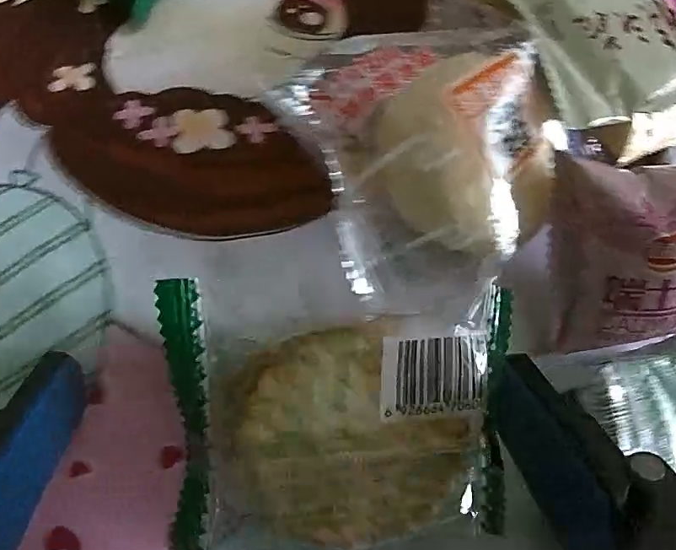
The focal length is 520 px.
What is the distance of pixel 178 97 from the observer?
5.42 inches

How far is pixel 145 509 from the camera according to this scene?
10.3 cm

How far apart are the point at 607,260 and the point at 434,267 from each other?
0.152ft

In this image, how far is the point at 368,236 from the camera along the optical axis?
113 mm

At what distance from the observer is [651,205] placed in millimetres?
111

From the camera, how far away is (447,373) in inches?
4.09

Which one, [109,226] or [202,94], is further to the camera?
[202,94]

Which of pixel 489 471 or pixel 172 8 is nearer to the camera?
pixel 489 471

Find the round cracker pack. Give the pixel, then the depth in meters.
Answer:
(344,444), 0.099 meters

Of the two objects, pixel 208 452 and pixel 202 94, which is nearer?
pixel 208 452

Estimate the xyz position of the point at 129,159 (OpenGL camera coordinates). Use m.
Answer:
(-0.055, 0.030, -0.127)

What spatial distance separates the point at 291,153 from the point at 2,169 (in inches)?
3.17

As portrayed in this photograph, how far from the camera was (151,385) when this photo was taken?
4.41 inches

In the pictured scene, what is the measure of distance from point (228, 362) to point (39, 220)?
59mm

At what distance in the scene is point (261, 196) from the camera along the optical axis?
135 mm

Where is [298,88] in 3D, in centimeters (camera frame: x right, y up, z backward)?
(-0.8, 4.0, -10.8)

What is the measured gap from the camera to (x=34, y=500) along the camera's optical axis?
7.9 centimetres

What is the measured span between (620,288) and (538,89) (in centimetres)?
5.5
